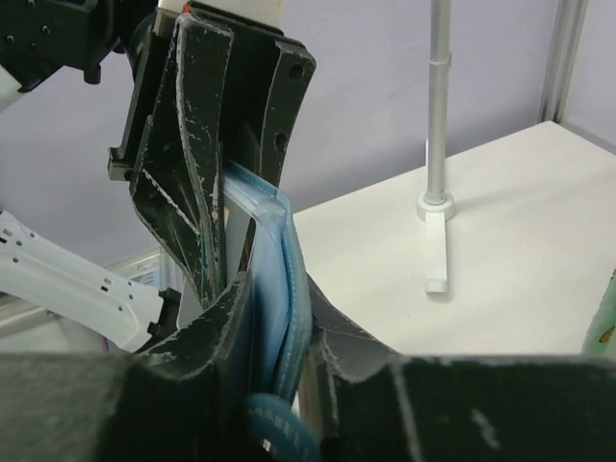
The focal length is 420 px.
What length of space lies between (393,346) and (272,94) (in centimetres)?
42.8

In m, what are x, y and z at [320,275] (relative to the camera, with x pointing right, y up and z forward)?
(0.017, -0.070, 0.652)

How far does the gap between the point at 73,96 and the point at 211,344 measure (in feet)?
2.079

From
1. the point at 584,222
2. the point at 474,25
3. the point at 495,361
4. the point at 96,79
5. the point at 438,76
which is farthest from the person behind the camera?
the point at 474,25

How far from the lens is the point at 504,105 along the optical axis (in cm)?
82.1

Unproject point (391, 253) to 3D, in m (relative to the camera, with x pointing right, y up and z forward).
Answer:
(0.127, -0.035, 0.656)

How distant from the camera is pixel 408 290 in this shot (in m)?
0.599

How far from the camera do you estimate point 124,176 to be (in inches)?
8.18

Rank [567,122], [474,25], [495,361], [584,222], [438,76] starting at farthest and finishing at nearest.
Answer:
[567,122] → [474,25] → [584,222] → [438,76] → [495,361]

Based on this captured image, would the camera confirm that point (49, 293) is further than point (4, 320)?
No

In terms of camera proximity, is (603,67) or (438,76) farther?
(603,67)

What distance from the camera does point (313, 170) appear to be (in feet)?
2.572

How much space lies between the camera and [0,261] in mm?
361

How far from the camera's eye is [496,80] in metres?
0.779

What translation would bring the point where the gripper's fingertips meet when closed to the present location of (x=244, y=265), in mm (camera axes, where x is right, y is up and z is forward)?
(-12, 4, 16)

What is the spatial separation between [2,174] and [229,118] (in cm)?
60.7

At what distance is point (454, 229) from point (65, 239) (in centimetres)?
66.5

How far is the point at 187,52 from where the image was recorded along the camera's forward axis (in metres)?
0.160

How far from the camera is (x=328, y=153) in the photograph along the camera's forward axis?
0.770 metres

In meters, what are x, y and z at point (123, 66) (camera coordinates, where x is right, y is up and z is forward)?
(-0.265, 0.236, 0.578)

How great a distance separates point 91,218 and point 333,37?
1.663ft

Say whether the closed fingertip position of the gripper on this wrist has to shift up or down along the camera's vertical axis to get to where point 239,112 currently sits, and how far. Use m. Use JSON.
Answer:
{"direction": "up", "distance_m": 0.075}

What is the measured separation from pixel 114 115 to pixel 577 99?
2.668 feet

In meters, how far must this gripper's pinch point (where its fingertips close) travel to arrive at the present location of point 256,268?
0.028

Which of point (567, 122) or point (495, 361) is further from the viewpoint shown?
point (567, 122)

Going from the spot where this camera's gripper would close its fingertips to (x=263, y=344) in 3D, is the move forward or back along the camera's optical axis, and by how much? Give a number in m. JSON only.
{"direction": "back", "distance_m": 0.042}

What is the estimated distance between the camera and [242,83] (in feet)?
0.632
